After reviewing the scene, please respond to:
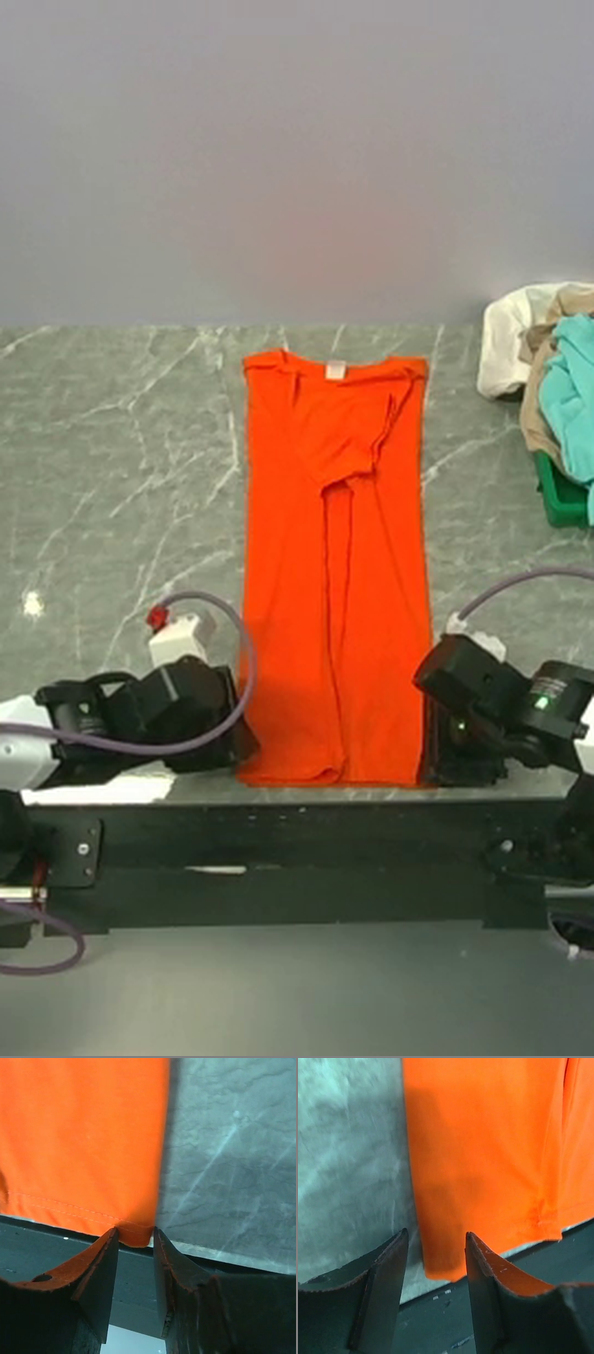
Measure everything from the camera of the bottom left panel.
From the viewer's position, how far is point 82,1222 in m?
0.156

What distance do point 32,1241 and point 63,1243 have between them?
3.0cm

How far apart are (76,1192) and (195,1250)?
0.082 m

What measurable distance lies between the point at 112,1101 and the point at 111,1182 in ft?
0.141

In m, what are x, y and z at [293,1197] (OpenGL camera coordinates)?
(0.069, 0.004, -0.115)

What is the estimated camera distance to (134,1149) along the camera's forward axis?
117 mm

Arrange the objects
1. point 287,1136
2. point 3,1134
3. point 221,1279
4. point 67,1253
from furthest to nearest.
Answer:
1. point 67,1253
2. point 3,1134
3. point 287,1136
4. point 221,1279

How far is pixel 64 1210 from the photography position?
0.154 meters

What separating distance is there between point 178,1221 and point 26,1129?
0.317 ft

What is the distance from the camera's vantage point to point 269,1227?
128mm

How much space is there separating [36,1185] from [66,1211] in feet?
0.079

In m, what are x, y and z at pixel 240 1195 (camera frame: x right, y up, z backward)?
(0.046, 0.005, -0.121)

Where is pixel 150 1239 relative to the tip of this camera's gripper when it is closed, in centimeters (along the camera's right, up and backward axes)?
(0.9, -0.4, -0.6)

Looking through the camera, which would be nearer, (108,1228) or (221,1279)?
(221,1279)

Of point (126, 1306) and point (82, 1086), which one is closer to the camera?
point (82, 1086)

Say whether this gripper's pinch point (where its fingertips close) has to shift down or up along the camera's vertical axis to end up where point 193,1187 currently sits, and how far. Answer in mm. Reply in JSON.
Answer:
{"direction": "up", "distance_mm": 27}

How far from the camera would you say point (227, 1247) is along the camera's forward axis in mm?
145

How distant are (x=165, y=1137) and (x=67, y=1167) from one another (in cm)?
5.8

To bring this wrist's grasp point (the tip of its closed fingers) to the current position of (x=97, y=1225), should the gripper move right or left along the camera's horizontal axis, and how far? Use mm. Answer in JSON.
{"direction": "left", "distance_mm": 24}

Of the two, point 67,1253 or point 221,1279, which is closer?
point 221,1279

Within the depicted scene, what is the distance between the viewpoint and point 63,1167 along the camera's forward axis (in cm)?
13.5

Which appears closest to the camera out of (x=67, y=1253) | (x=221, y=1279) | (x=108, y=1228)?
(x=221, y=1279)

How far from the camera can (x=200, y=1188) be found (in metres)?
0.125

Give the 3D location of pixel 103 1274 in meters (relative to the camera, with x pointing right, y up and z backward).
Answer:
(-0.020, -0.030, -0.106)

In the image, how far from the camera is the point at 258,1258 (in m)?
0.143

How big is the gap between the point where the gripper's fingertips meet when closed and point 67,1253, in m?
0.072

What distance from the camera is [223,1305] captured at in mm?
34
